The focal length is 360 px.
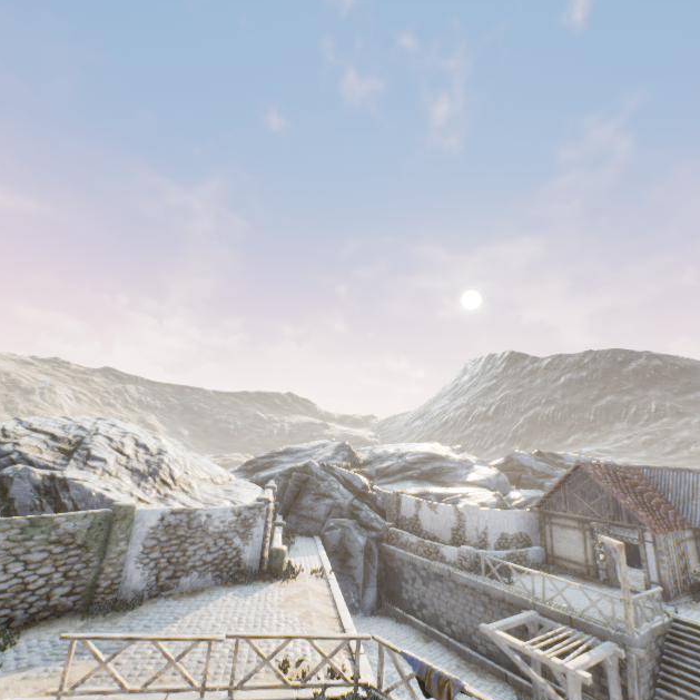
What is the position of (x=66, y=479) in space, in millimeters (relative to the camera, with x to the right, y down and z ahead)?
(-11305, 5210, 14258)

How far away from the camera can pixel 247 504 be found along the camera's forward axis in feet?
52.5

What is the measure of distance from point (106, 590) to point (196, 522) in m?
3.30

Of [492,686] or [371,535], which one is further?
[371,535]

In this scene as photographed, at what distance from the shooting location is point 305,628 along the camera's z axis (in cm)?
1145

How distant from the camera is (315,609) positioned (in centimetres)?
1287

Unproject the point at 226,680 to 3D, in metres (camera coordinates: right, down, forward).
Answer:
(-3.00, 8.08, 8.64)

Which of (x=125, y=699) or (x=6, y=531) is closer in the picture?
(x=125, y=699)

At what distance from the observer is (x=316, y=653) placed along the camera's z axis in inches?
395

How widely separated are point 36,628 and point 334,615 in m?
8.92

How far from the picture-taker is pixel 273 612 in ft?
40.6

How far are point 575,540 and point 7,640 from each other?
946 inches

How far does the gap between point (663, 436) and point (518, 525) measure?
78.9 m

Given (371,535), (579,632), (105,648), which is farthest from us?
(371,535)

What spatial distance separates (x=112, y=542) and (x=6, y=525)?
297cm

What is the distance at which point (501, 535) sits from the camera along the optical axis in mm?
20177

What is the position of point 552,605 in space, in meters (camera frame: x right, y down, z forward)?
(8.37, 10.63, 14.57)

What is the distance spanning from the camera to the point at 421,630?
1871 cm

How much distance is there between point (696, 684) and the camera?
40.4ft

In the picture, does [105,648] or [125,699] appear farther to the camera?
[105,648]

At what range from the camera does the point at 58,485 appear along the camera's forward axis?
14063 mm

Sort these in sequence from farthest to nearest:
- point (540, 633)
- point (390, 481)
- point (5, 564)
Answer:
point (390, 481)
point (540, 633)
point (5, 564)

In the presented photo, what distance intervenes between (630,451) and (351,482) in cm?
7501
